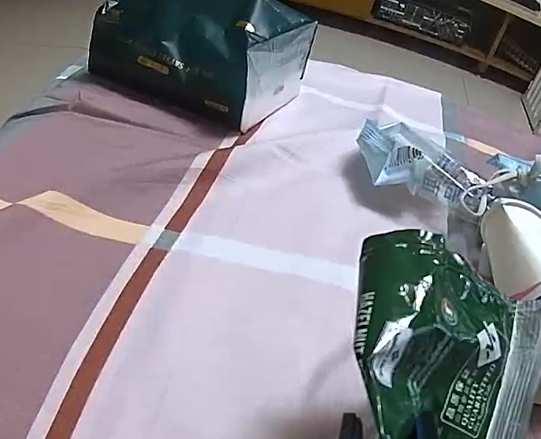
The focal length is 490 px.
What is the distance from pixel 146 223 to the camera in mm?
252

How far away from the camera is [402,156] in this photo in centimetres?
28.7

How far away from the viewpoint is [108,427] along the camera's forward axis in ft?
0.54

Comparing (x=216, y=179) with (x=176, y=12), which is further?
(x=176, y=12)

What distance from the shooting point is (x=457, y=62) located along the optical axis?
2.13 metres

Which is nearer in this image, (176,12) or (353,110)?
(176,12)

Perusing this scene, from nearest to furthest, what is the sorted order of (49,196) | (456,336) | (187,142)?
(456,336) → (49,196) → (187,142)

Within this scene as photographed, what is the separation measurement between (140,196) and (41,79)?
1486 mm

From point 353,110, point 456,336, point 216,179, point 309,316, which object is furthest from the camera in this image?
point 353,110

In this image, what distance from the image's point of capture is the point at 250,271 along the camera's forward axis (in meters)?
0.24

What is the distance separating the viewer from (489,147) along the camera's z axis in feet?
1.30

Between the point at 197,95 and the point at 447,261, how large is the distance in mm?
242

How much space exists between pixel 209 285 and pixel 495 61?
221.1cm

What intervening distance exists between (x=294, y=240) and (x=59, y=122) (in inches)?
7.58

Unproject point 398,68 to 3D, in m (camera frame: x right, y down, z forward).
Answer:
(0.498, -0.642, 1.895)

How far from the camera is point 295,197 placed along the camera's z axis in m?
0.28

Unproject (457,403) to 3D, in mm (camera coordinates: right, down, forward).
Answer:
(49, 49, 116)

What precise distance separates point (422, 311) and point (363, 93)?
331 millimetres

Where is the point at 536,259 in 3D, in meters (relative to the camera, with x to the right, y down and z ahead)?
(0.119, 0.015, 0.194)

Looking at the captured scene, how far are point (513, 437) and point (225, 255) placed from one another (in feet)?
0.53

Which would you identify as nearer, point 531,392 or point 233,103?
point 531,392

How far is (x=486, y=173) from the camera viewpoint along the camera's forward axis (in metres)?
0.36

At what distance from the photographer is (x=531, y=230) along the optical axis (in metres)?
0.21
